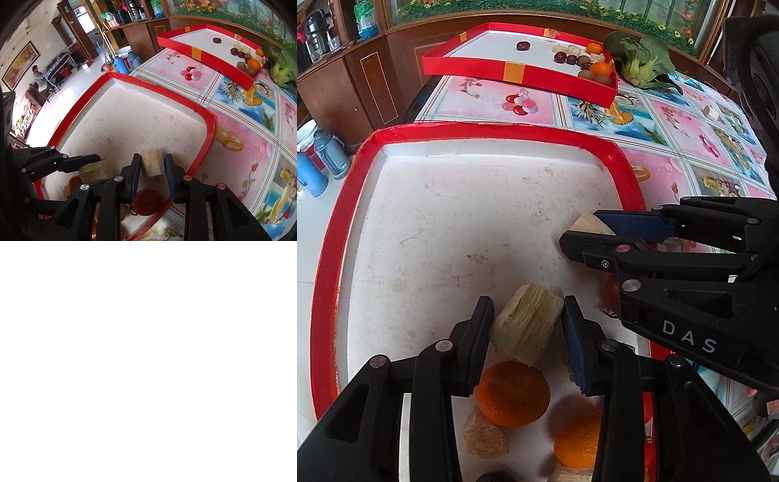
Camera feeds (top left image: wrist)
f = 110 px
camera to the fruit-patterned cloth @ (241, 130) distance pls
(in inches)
Its depth is about 5 in.
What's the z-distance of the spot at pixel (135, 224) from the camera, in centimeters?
Approximately 10 cm.
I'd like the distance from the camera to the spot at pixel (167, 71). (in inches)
About 8 in from the camera.
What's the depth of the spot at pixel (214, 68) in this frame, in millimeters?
About 178 mm from the camera.
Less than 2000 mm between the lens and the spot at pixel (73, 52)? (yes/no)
No
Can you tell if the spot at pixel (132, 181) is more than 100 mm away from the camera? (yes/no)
No
